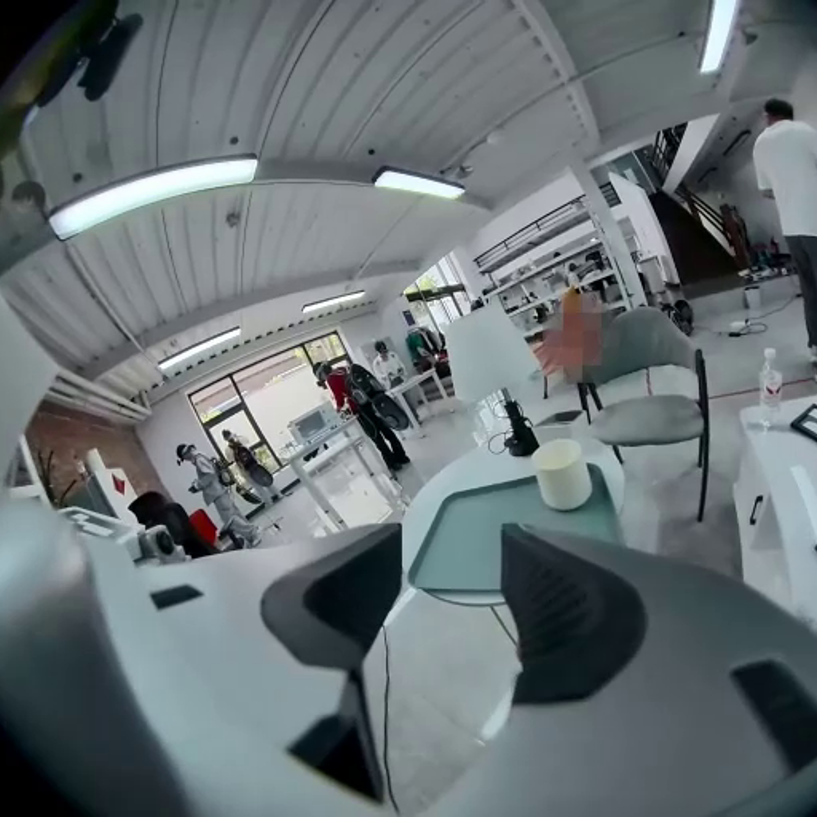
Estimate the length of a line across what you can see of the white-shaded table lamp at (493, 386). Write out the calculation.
True size ≈ 17.1 cm
Endpoints: (468, 401), (537, 362)
Size in pixels = √((537 - 468)² + (401 - 362)²) = 79 px
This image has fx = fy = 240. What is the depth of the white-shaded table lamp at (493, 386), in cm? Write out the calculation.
Distance from the camera = focal length × true size / size in pixels = 240 × 17.1 / 79 = 51.9 cm
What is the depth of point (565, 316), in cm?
189.1
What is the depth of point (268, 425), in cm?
376.1
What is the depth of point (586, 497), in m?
0.34
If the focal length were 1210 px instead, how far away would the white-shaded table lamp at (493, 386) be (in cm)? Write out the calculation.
Distance from the camera = focal length × true size / size in pixels = 1210 × 17.1 / 79 = 261.9 cm
